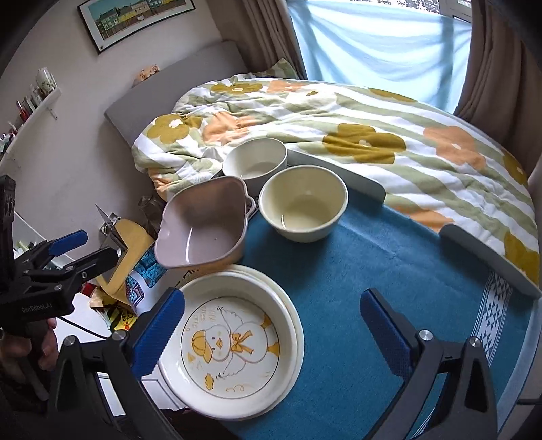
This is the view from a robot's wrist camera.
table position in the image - [389, 270]
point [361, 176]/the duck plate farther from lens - point [361, 176]
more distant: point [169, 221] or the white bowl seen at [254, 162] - the white bowl seen at [254, 162]
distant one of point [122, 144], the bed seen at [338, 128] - point [122, 144]
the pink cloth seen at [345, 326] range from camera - no pink cloth in view
